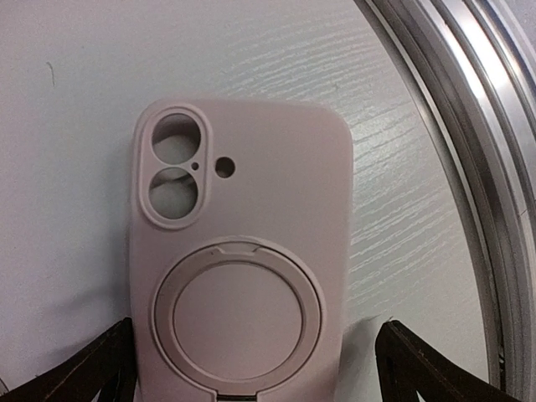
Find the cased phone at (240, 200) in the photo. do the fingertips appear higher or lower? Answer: Lower
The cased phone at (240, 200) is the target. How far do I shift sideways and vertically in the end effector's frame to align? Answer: Left: 0.6cm, up: 4.9cm
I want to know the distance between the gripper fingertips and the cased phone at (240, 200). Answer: About 5.2cm
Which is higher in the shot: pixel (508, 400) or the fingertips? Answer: The fingertips
